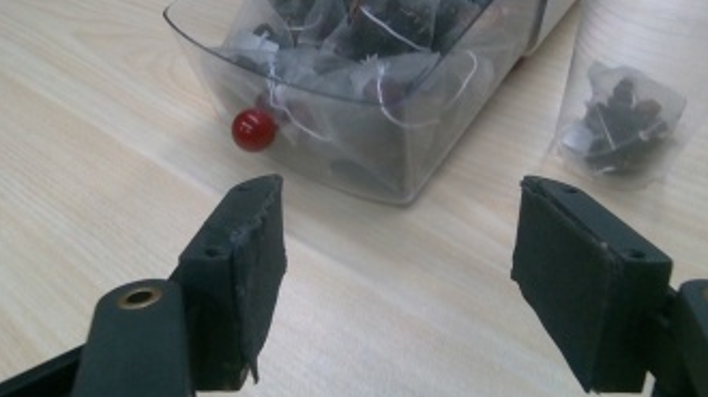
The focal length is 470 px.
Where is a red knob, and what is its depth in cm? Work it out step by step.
Location: (254, 129)
Opposite edges: (236, 144), (270, 114)
Size in pixels = √((270 − 236)² + (144 − 114)²) = 45 px
True size ≈ 1.8 cm
Distance = focal length × true size / size in pixels = 470 × 1.8 / 45 = 18.8 cm
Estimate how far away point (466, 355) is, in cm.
15.2
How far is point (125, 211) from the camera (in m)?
0.20
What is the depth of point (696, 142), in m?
0.22
